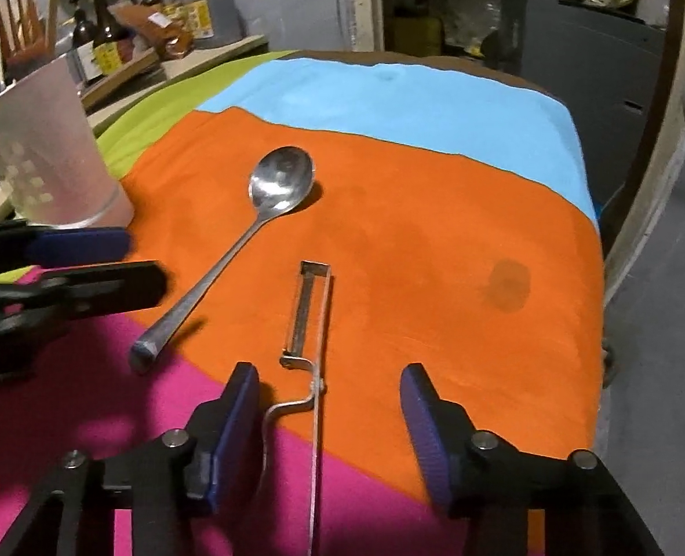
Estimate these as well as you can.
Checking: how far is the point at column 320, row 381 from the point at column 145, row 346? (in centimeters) 8.3 centimetres
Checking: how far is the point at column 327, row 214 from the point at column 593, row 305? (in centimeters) 15.3 centimetres
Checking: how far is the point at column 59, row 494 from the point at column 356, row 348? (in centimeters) 11.6 centimetres
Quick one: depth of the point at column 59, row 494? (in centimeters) 4.7 centimetres
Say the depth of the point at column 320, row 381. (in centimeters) 13.0 centimetres
